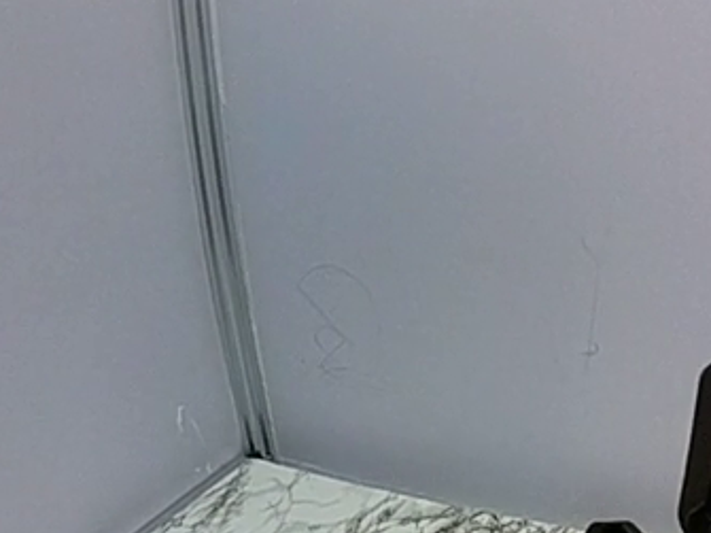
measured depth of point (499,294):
712mm
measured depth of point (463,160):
694mm
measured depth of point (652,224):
608mm
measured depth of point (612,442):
685mm
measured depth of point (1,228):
638mm
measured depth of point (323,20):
734mm
